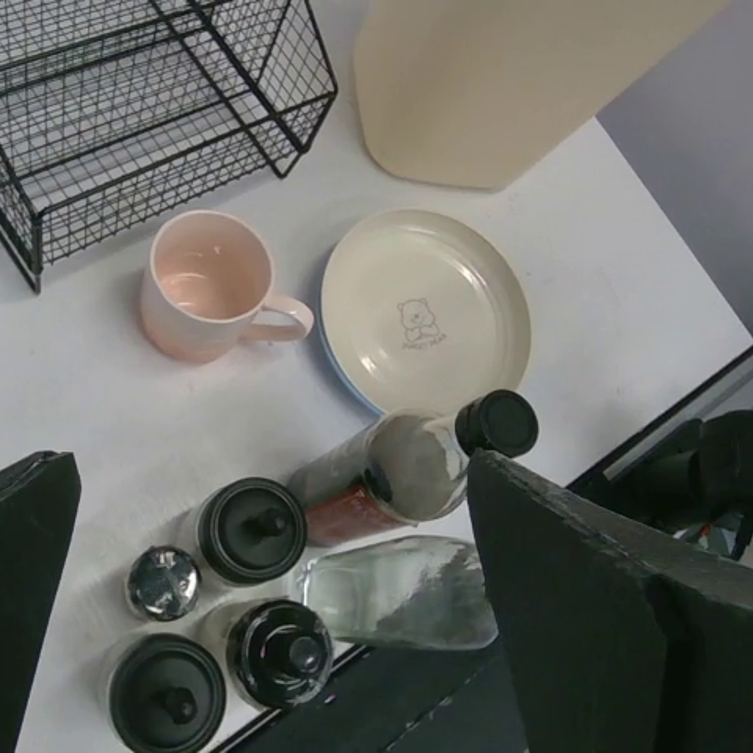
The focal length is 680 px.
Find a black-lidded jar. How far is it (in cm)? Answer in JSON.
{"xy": [264, 636], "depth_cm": 37.8}
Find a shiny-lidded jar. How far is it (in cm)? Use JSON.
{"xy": [245, 529], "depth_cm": 39.5}
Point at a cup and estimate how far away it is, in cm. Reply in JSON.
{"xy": [209, 278], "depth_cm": 55.6}
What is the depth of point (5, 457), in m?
0.476
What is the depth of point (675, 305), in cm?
71.5
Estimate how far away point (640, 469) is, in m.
0.626
